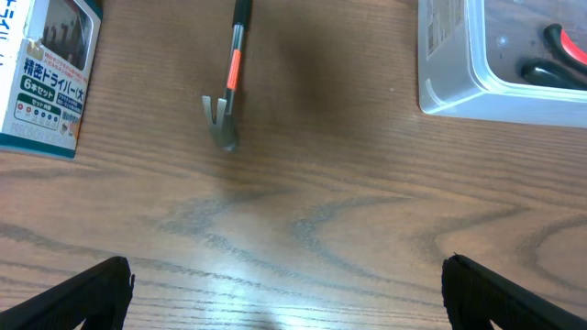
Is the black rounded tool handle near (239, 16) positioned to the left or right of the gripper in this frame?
Left.

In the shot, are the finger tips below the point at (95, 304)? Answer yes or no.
No.

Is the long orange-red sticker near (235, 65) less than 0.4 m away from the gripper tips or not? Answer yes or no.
yes

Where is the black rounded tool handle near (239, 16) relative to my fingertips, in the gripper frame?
Left: 0.048 m, up: 0.075 m, forward: 0.213 m.

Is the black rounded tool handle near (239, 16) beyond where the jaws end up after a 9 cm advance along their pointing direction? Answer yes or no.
yes

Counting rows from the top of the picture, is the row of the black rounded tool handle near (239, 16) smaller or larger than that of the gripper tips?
Smaller.

